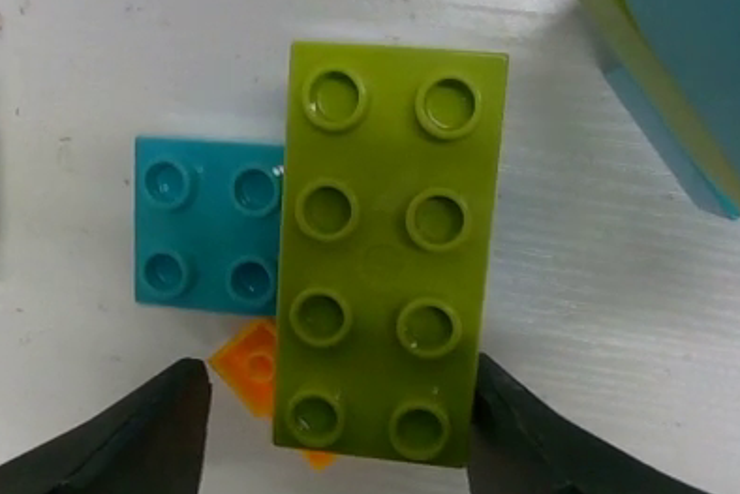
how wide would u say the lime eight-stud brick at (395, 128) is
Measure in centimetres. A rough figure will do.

About 3 centimetres.

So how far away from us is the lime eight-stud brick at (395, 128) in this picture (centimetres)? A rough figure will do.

About 11 centimetres.

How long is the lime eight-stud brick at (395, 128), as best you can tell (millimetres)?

About 62 millimetres.

